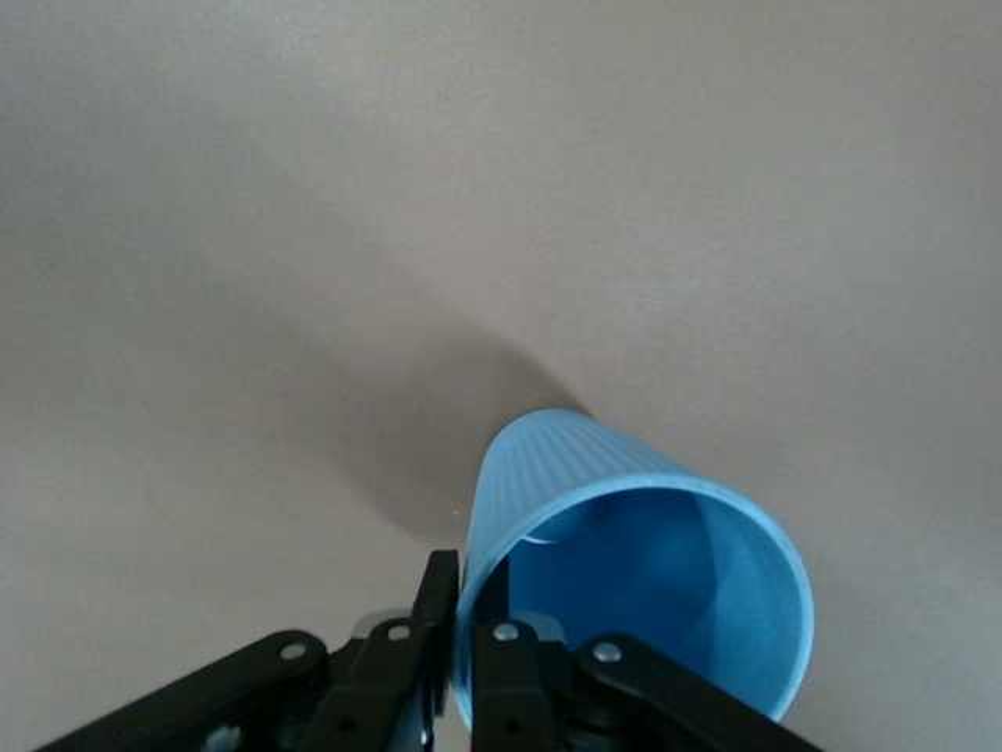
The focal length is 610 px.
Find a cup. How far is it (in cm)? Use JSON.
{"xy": [620, 541], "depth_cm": 21.1}
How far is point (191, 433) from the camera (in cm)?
21.5
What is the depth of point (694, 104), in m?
0.198
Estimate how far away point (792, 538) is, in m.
0.234
